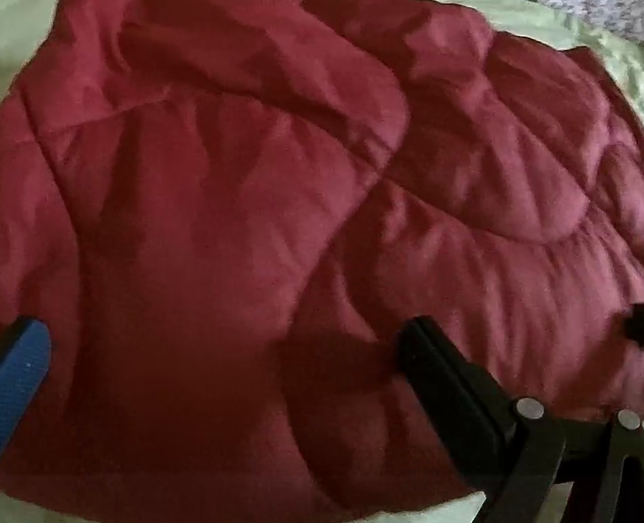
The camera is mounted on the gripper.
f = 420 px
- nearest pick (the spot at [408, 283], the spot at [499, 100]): The spot at [408, 283].
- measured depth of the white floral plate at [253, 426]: No white floral plate visible.
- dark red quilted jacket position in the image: [244, 229]
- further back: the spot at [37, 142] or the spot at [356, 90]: The spot at [356, 90].
